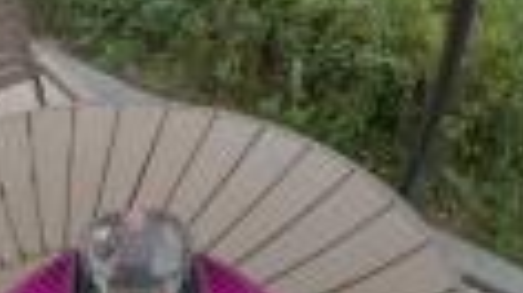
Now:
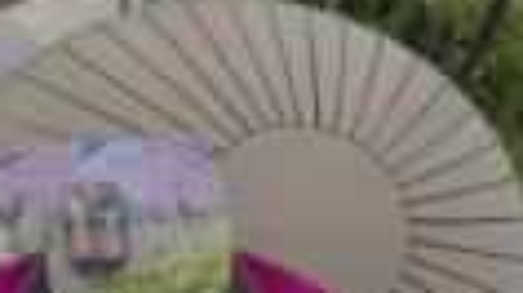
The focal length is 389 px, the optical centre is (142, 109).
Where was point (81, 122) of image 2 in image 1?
out of view
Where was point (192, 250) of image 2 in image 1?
out of view
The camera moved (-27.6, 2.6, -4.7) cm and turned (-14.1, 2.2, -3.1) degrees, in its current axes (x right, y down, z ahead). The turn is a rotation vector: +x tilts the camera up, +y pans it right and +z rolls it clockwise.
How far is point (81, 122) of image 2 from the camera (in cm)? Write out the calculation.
Same point in image 1: out of view, so can't triangulate
Depth by eye ≈ 45.5 cm
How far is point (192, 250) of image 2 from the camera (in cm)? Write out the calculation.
Same point in image 1: out of view, so can't triangulate
Depth by eye ≈ 34.5 cm
